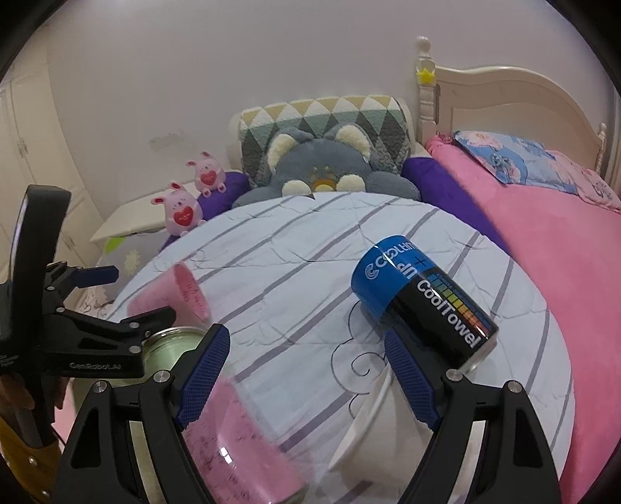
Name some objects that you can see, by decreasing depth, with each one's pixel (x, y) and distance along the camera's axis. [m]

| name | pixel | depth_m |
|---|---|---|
| geometric patterned cushion | [381, 117] | 0.748 |
| gray plush toy | [297, 162] | 0.742 |
| pink pig toy | [210, 176] | 0.731 |
| pink pig toy | [183, 213] | 0.561 |
| pink cup | [177, 288] | 0.180 |
| blue and black canister | [397, 283] | 0.152 |
| green can | [162, 349] | 0.122 |
| white paper cup | [384, 443] | 0.081 |

